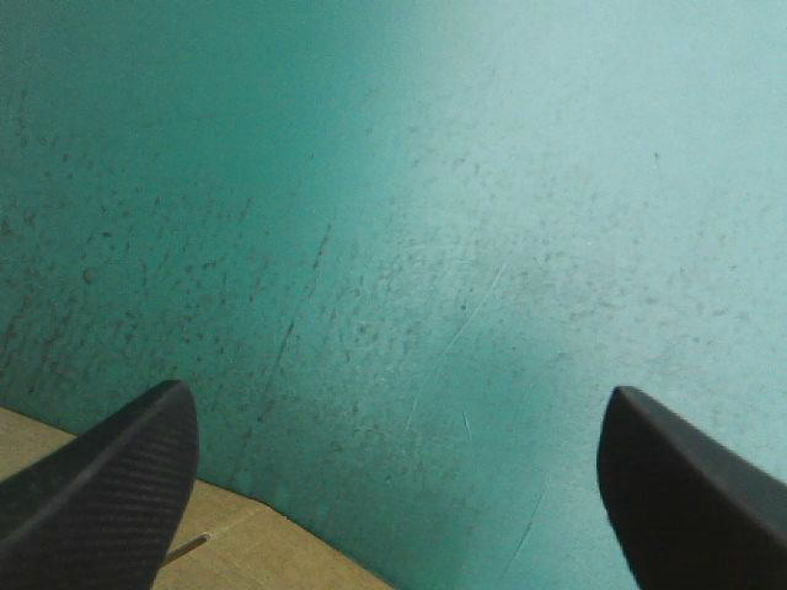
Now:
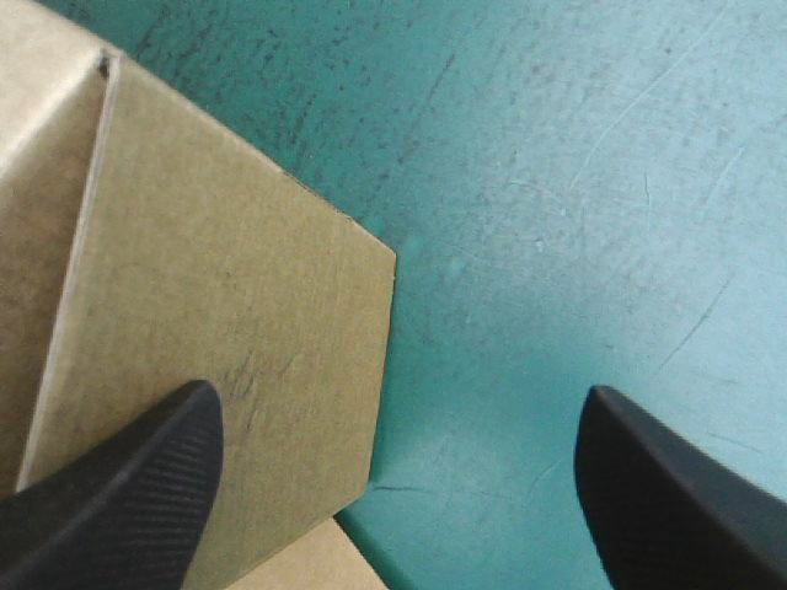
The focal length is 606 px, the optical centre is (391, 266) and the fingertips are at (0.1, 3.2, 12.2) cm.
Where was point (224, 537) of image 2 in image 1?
out of view
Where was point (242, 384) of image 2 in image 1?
out of view
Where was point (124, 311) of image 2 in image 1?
out of view
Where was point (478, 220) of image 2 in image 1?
[335, 466]
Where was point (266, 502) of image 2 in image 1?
out of view
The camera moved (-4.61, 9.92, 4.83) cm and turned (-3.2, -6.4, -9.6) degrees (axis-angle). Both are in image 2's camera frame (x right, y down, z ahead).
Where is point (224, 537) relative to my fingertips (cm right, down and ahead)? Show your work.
Match in image 1: out of view, so can't triangulate
Depth ≈ 14.2 cm
Right of the camera = (x − centre x) × depth ÷ focal length = (224 − 391) × 14.2 ÷ 606 = -3.9 cm
Down from the camera = (y − centre y) × depth ÷ focal length = (537 − 266) × 14.2 ÷ 606 = 6.4 cm
Offset = (right, down, depth) − fingertips = (-3.9, 6.4, 14.2) − (0.1, 3.2, 12.2) = (-4.0, 3.2, 2.0) cm
Between the fingers? no
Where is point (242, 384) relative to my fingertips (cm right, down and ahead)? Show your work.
Match in image 1: out of view, so can't triangulate
Depth ≈ 14.2 cm
Right of the camera = (x − centre x) × depth ÷ focal length = (242 − 391) × 14.2 ÷ 606 = -3.5 cm
Down from the camera = (y − centre y) × depth ÷ focal length = (384 − 266) × 14.2 ÷ 606 = 2.8 cm
Offset = (right, down, depth) − fingertips = (-3.5, 2.8, 14.2) − (0.1, 3.2, 12.2) = (-3.6, -0.4, 2.0) cm
Between the fingers? no
